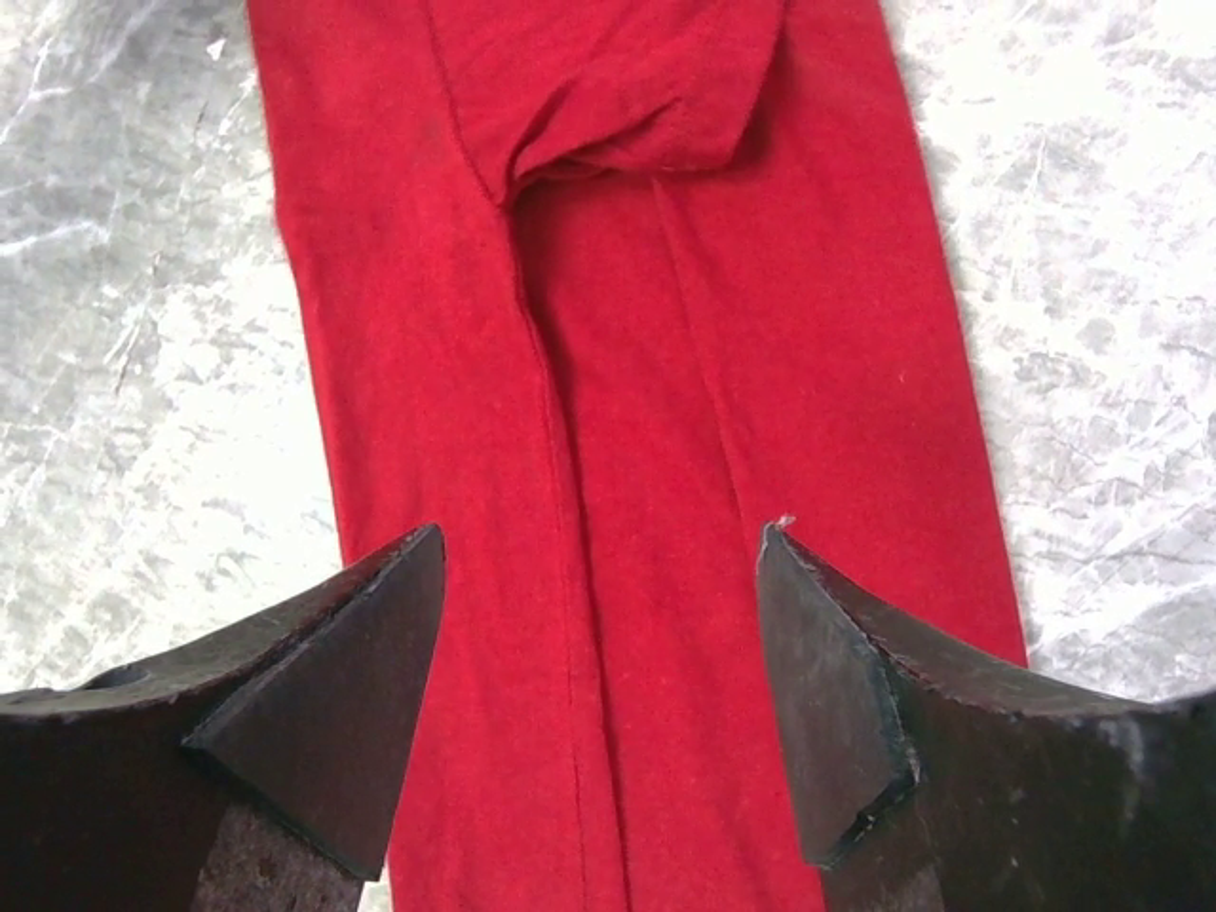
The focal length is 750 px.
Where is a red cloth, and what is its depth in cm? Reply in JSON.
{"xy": [631, 318], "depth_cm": 29.3}
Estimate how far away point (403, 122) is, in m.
0.310
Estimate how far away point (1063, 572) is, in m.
0.257
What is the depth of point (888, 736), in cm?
7.3
